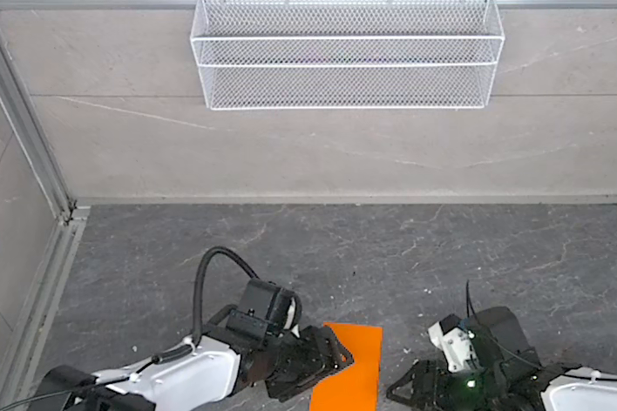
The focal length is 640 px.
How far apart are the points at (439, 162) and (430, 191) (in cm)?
7.7
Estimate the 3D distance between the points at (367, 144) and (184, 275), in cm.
40.7
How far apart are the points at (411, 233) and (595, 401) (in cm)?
61.2
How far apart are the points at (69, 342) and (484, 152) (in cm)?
80.1
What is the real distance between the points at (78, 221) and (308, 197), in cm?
45.1
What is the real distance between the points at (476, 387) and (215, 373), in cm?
34.3
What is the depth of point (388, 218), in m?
1.212
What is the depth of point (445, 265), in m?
1.141
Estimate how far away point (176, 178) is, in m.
1.236
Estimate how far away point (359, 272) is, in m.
1.124
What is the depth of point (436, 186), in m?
1.254
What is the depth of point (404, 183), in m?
1.243
